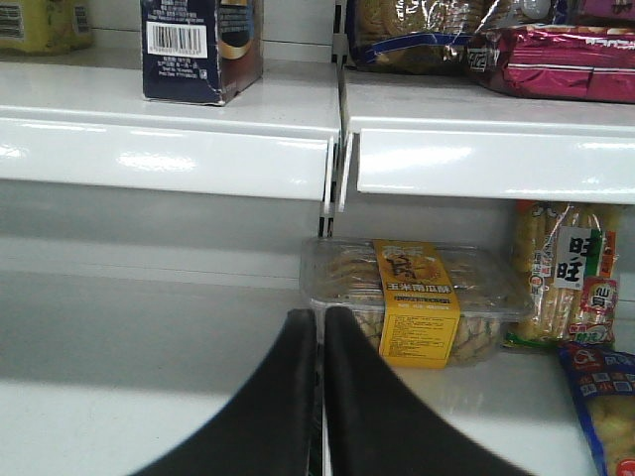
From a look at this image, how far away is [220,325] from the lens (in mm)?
584

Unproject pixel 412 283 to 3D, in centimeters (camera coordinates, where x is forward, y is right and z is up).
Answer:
(51.1, 10.0, -6.4)

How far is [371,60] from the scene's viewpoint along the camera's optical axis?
0.445m

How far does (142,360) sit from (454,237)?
39.4 cm

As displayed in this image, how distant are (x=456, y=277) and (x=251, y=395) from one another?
0.487 meters

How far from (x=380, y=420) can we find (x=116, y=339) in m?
0.544

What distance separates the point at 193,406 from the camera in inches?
18.36

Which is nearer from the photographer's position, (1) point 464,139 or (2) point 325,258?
(1) point 464,139

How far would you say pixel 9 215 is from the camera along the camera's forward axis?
2.092ft

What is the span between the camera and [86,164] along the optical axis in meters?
0.230

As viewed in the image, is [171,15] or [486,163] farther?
[171,15]

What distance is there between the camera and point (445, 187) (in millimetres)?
219

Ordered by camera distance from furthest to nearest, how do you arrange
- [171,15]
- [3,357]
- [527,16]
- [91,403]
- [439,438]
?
[3,357]
[91,403]
[527,16]
[171,15]
[439,438]

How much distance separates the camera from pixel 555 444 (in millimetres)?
446

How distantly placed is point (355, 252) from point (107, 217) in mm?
322

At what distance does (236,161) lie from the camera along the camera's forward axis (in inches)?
9.00

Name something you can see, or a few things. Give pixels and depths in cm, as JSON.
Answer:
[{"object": "cookies", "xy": [199, 51], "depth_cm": 25.0}]

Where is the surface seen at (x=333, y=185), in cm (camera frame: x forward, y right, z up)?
(23.8, 0.8, 1.7)
